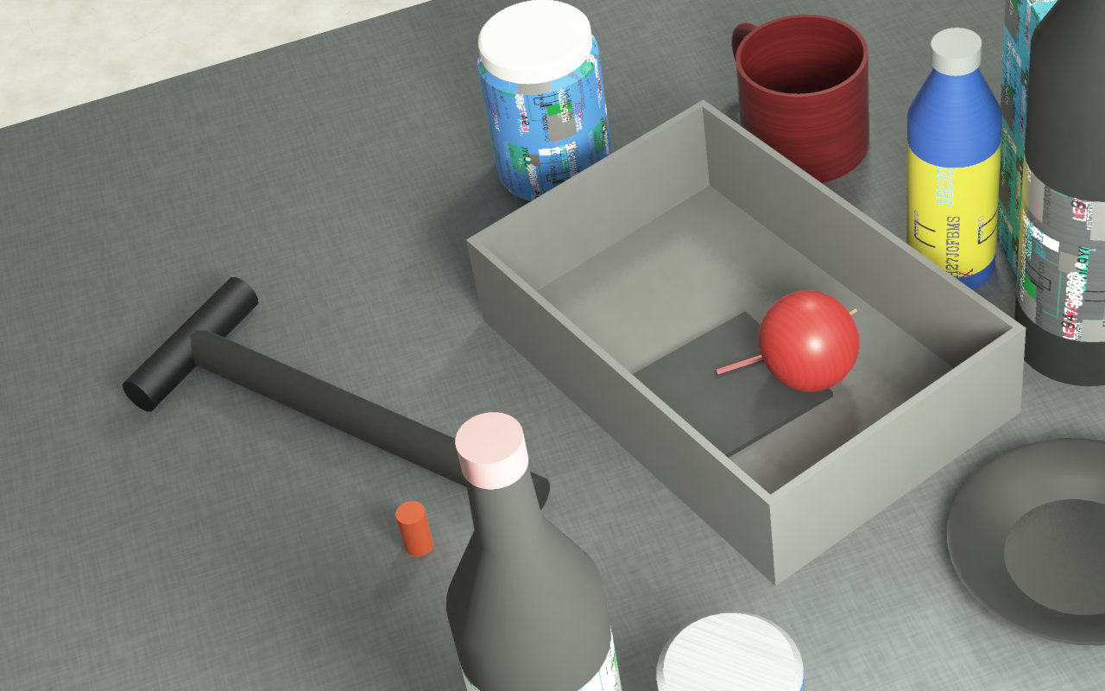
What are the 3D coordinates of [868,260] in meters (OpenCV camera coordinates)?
(0.203, -0.055, 1.289)

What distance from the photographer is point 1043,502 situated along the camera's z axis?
3.891 ft

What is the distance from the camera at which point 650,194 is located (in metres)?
1.384

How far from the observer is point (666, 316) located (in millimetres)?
1334

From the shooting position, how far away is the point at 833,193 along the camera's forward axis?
129.0 cm

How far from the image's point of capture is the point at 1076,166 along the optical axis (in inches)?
44.41

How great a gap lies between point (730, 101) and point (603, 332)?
250mm

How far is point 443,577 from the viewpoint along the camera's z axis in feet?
3.966

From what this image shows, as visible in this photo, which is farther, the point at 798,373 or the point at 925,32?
the point at 925,32

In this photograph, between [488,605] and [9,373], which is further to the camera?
[9,373]

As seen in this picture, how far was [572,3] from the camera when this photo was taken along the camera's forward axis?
62.70 inches

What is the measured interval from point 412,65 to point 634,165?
0.920 feet

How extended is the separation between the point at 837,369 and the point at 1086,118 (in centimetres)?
22.4

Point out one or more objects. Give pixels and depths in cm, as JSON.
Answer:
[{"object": "tile", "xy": [729, 395], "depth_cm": 127.2}, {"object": "bottle", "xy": [955, 161], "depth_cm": 123.7}]

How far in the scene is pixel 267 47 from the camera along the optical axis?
270.5cm

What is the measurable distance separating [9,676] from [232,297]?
0.305 meters

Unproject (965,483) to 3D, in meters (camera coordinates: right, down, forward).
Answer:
(0.243, 0.081, 1.182)

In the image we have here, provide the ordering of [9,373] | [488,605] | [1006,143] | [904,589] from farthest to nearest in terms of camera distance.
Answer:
[9,373] > [1006,143] > [904,589] > [488,605]
